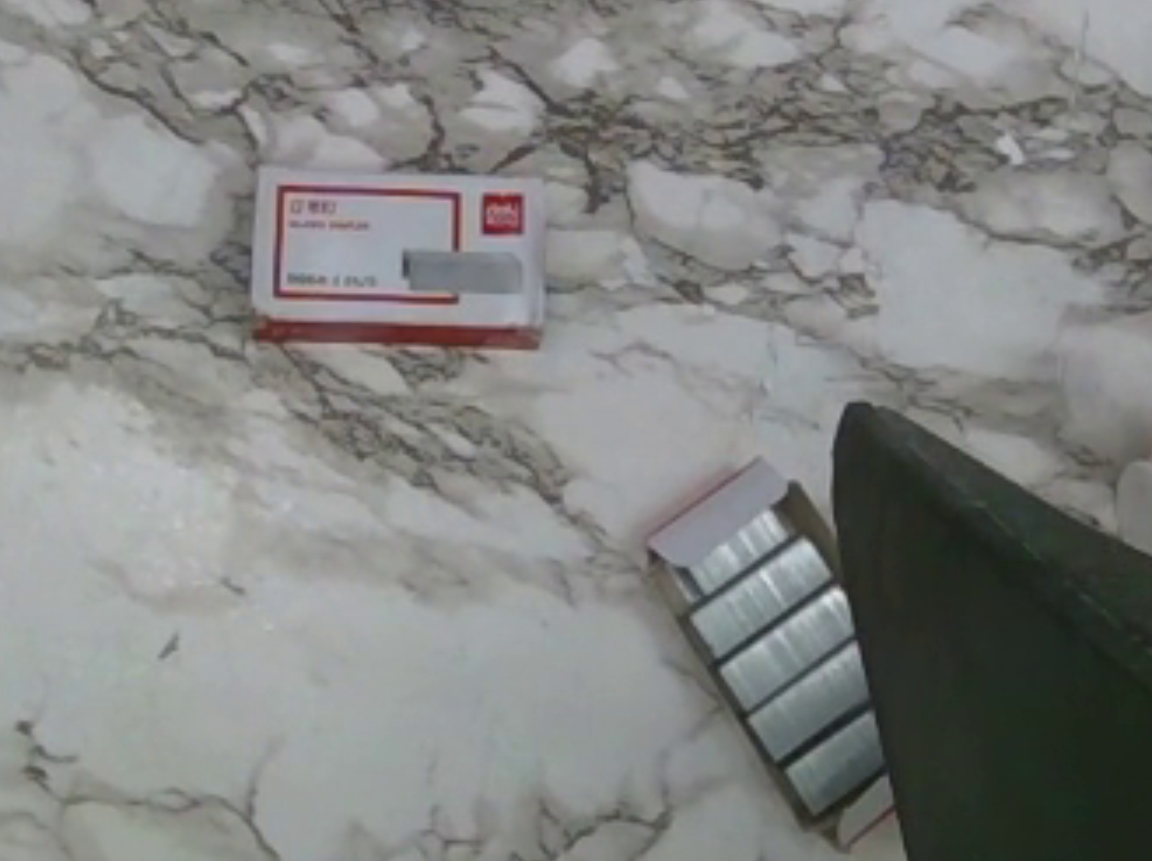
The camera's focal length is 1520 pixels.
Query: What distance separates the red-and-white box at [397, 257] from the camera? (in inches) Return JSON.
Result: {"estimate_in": 14}
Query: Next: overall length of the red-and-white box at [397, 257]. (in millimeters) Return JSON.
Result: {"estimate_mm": 66}
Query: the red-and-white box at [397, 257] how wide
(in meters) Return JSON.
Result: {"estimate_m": 0.04}
